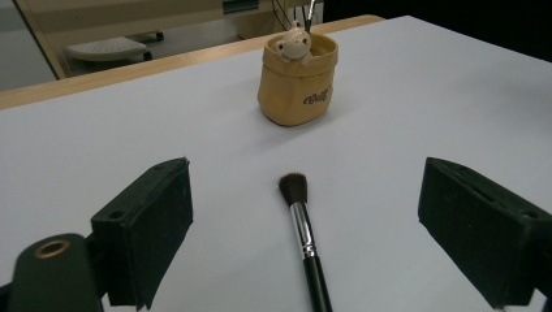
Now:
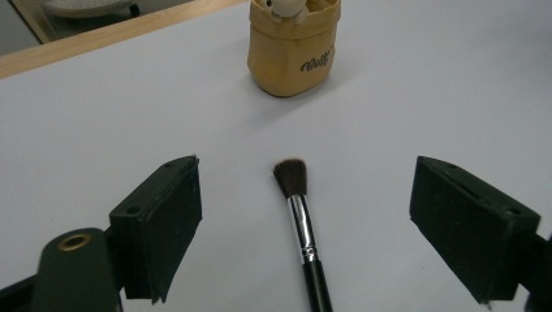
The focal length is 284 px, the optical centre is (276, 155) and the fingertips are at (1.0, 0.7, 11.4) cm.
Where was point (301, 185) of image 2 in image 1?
[303, 194]
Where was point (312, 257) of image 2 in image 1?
[312, 253]
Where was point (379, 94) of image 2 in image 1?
[371, 126]
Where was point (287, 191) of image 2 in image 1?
[290, 200]
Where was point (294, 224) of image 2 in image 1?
[296, 227]
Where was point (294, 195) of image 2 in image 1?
[296, 203]
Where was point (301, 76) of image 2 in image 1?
[304, 107]
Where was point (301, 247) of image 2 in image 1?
[302, 246]
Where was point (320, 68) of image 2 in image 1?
[320, 102]
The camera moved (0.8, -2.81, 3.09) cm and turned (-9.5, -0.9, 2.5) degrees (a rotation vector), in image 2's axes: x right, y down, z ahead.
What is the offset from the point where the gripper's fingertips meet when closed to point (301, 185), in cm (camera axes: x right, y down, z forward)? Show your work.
In image 1: (303, 194)
Lens distortion: small
Without the rotation = (303, 194) rotated by (9.5, 0.9, -2.5) degrees = (308, 145)
Disparity in y = 145 - 185 = -40 px
Pixels from centre = 145 - 155 = -10 px
Depth = (focal length · move down - pixels from centre · move ahead) / disparity = (284 · (-2.81) - (-10) · 3.09) / (-40) = (-798.04 - (-30.9)) / (-40) = -767.14 / (-40) = 19.2 cm
Right of the camera = (x - centre x) · depth / focal length = (301 - 276) · 19.2 / 284 = 1.7 cm
Down from the camera = (y - centre y) · depth / focal length = (185 - 155) · 19.2 / 284 = 2.0 cm
From the fingertips = (right, down, depth) - fingertips = (1.7, 2.0, 19.2) - (1.0, 0.7, 11.4) = (0.7, 1.3, 7.8) cm
If I closed now, would that point be between the fingertips? no
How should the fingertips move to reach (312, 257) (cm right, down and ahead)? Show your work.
In image 1: (312, 253)
Lens distortion: small
Without the rotation = (312, 253) rotated by (9.5, 0.9, -2.5) degrees = (318, 201)
Disparity in y = 201 - 257 = -56 px
Pixels from centre = 201 - 155 = 46 px
Depth = (focal length · move down - pixels from centre · move ahead) / disparity = (284 · (-2.81) - 46 · 3.09) / (-56) = (-798.04 - 142.14) / (-56) = -940.18 / (-56) = 16.8 cm
Right of the camera = (x - centre x) · depth / focal length = (312 - 276) · 16.8 / 284 = 2.1 cm
Down from the camera = (y - centre y) · depth / focal length = (257 - 155) · 16.8 / 284 = 6.0 cm
From the fingertips = (right, down, depth) - fingertips = (2.1, 6.0, 16.8) - (1.0, 0.7, 11.4) = (1.1, 5.3, 5.4) cm
If I closed now, would that point be between the fingertips? no
